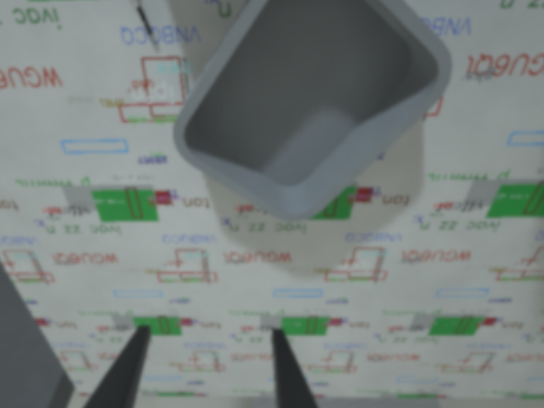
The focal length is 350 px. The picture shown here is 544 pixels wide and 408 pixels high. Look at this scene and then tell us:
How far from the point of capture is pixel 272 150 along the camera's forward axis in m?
0.266

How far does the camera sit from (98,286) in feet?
1.115

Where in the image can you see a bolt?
(136, 2)

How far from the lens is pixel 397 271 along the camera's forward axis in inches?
13.81

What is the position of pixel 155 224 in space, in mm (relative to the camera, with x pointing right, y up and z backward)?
(-106, -18, -300)

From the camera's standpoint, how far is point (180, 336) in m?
0.394

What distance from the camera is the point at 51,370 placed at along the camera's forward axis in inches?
38.37

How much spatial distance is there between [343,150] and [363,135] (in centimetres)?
1.8

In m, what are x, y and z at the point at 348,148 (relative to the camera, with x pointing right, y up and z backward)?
(0.053, 0.039, -0.254)

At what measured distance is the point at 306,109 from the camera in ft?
0.822

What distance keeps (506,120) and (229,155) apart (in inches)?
7.89

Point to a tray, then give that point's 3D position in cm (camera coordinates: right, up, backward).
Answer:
(311, 81), at (2.5, 8.2, -24.0)

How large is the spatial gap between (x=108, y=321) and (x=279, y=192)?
260 mm

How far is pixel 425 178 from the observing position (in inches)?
11.54

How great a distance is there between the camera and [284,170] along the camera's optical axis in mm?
276
